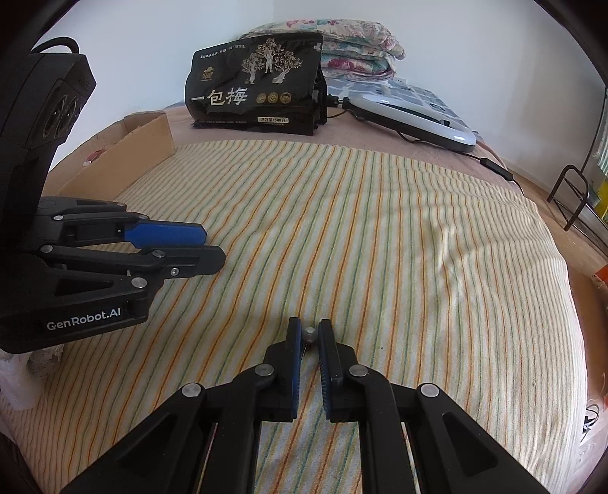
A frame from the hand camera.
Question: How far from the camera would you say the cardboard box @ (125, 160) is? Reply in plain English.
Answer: Around 192 millimetres.

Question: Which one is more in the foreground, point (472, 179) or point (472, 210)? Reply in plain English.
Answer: Point (472, 210) is the nearer one.

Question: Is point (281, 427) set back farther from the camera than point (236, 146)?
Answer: No

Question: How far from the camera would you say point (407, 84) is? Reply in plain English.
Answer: I'd say 1017 millimetres.

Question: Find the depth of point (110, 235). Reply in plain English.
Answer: It's 108 millimetres away.

